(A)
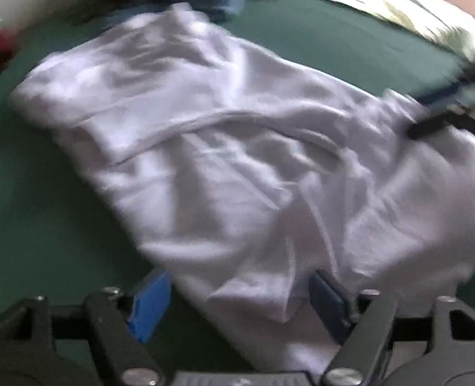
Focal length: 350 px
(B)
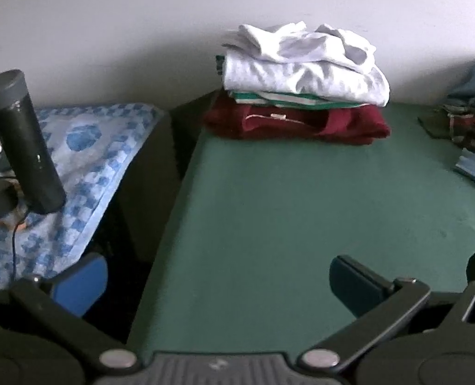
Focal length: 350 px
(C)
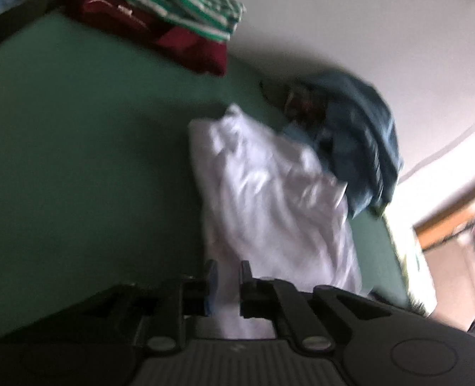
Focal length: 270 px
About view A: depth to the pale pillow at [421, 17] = 84.1 centimeters
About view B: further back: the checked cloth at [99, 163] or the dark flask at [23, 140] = the checked cloth
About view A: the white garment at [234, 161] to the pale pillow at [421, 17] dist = 95.6 centimeters
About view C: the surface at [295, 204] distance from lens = 31.2 centimeters
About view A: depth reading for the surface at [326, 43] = 40.6 centimeters
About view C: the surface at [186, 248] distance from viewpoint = 20.8 centimeters
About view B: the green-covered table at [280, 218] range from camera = 42.1 centimeters
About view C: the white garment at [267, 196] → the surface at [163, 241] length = 13.6 centimeters
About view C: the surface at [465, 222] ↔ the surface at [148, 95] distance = 181.3 centimeters
